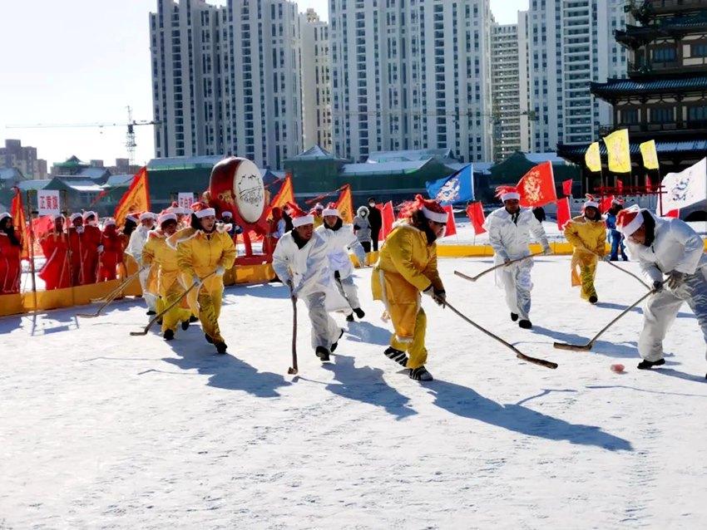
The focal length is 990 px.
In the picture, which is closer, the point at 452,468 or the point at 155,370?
the point at 452,468

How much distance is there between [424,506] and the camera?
461 cm

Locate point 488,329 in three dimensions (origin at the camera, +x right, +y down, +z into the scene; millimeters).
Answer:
(1500, 715, 10984)

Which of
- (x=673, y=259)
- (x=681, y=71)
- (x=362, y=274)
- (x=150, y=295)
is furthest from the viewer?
(x=681, y=71)

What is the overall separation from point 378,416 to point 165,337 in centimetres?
494

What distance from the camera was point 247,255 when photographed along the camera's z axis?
20406mm

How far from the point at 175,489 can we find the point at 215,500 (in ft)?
1.05

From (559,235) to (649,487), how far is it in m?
28.6

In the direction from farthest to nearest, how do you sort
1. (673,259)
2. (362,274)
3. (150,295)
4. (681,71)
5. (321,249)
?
1. (681,71)
2. (362,274)
3. (150,295)
4. (321,249)
5. (673,259)

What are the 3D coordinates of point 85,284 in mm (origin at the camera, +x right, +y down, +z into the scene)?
(-4590, 334, 16938)

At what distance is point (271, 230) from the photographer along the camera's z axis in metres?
20.4

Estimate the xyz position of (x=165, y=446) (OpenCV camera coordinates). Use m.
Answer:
(-1.13, 1.09, 5.95)

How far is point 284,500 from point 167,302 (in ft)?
22.1

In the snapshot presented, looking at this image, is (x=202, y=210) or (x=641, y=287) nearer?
(x=202, y=210)

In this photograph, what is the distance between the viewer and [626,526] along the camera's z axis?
424cm

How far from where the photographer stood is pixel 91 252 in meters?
17.0

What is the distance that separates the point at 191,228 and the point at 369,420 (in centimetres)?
421

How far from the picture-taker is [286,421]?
21.5 feet

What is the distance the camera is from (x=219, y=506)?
469 cm

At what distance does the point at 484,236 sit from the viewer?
35594 millimetres

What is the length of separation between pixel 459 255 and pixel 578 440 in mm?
20199

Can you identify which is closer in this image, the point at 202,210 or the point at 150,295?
the point at 202,210

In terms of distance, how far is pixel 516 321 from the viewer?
1154cm
